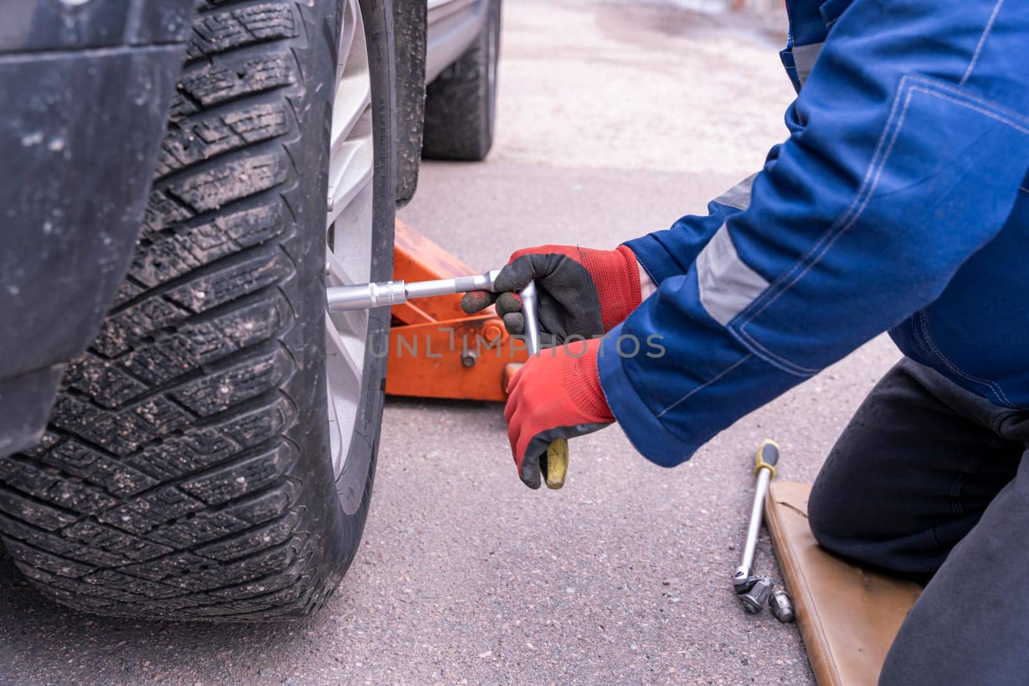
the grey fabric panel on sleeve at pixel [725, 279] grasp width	47 millimeters
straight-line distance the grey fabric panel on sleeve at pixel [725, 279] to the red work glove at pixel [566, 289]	289 millimeters
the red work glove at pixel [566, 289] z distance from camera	1272 millimeters
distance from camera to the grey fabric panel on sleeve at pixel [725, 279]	1003 millimeters
